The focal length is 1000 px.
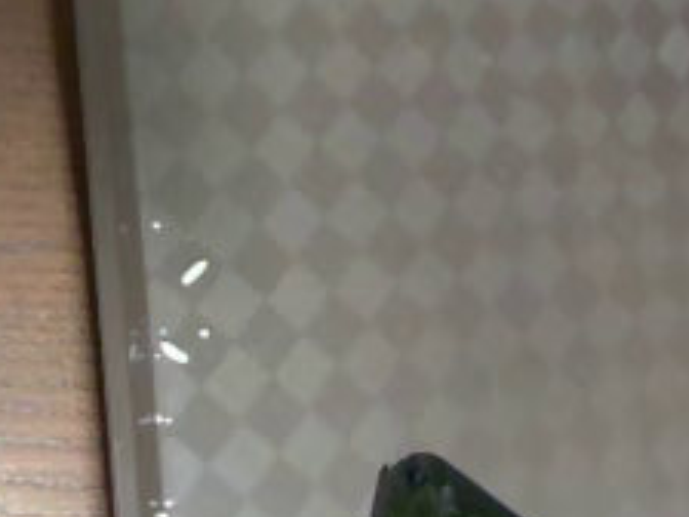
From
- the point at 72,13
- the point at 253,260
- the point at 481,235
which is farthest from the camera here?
the point at 481,235

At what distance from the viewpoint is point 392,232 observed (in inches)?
10.10

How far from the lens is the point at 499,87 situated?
0.27 metres

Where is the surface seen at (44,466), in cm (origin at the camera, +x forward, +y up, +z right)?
(21.5, -4.6, -6.5)

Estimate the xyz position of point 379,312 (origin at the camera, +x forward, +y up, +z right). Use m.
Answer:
(0.255, -0.013, 0.007)

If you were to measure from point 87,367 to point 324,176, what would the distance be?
0.241 ft

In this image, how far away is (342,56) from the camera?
0.819 ft

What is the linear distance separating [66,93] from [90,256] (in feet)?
0.12

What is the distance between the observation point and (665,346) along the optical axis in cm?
29.9

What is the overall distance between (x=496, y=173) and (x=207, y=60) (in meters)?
0.08

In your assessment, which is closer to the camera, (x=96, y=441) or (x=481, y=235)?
(x=96, y=441)

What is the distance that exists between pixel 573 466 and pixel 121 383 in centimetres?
12.5

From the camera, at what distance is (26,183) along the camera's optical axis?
21.2 centimetres

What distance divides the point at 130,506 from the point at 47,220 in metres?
0.07

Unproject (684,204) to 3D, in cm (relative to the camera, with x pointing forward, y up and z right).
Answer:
(30.3, 1.6, 9.0)

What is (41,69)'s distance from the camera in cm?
21.3

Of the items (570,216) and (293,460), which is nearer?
(293,460)

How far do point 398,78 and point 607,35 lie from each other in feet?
0.22

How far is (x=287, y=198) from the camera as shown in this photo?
0.795ft

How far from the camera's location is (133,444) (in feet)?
0.73

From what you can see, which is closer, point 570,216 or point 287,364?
point 287,364

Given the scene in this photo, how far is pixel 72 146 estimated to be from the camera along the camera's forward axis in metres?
0.22

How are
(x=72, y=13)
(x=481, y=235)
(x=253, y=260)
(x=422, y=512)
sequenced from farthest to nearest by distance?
(x=481, y=235)
(x=253, y=260)
(x=72, y=13)
(x=422, y=512)
